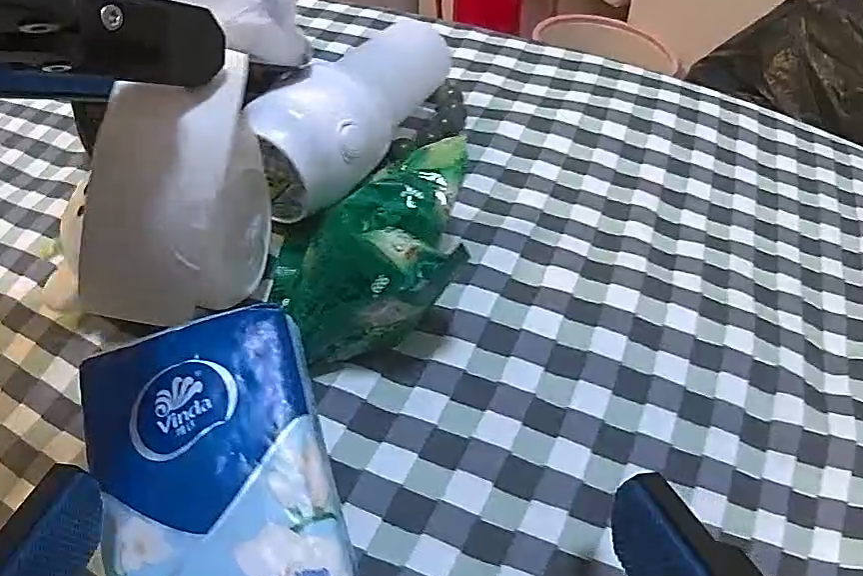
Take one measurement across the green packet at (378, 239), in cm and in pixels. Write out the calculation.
Real size ≈ 3.9 cm
Edges: (347, 195), (428, 310)
Size in the image = √((428 − 347)² + (310 − 195)²) = 141 px
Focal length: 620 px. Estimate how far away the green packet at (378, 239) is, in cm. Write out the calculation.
Depth = focal length × real size ÷ size in the image = 620 × 3.9 ÷ 141 = 17.1 cm
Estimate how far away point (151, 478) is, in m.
0.120
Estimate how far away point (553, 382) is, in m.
0.161
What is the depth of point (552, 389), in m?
0.160
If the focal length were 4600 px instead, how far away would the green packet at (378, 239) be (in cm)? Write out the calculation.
Depth = focal length × real size ÷ size in the image = 4600 × 3.9 ÷ 141 = 127.2 cm
